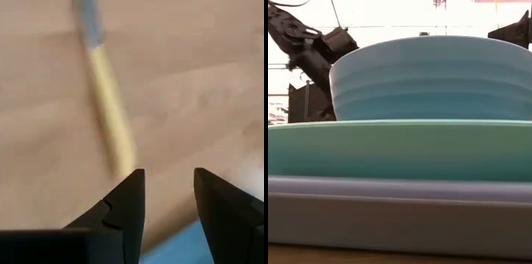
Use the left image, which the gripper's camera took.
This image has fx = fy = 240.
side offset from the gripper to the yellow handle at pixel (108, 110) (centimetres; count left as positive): 4.3
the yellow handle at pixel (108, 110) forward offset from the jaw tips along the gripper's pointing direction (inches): 4.0
